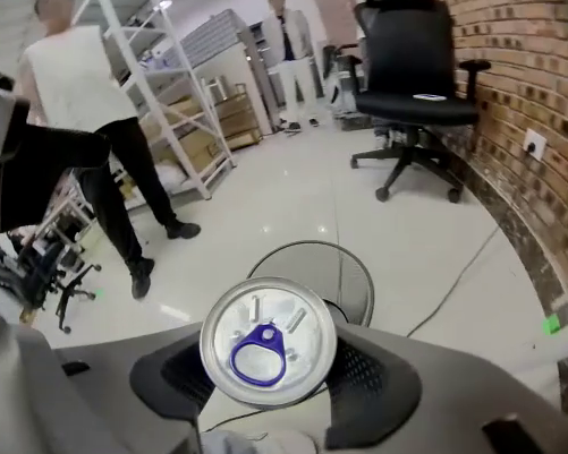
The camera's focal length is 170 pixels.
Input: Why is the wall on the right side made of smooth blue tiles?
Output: The wall on the right is actually brick, not smooth blue tiles.
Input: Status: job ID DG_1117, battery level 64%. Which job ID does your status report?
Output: The job ID is DG_1117.
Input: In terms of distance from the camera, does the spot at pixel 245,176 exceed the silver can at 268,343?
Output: Yes
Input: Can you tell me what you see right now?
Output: I see a can held between gripper jaws above a shiny light floor, with two people standing nearby, a white shelving rack, boxes, an office chair and a brick wall.
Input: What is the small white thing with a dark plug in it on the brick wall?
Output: A power outlet.
